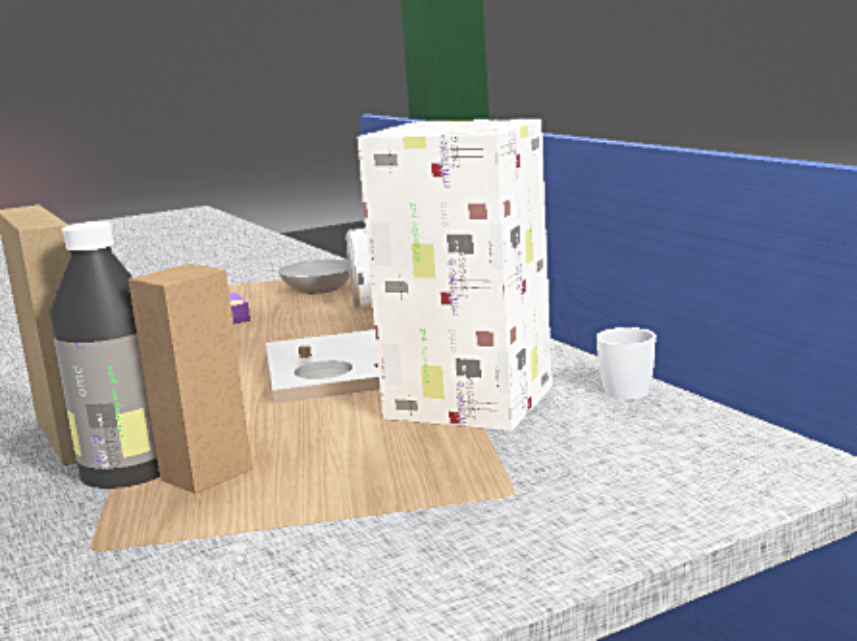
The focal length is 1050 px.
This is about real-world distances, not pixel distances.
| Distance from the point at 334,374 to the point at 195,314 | 24.3 cm |
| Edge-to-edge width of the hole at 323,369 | 5.0 cm |
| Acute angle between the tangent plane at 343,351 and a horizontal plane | 1 deg |
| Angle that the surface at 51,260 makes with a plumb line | 0 deg |
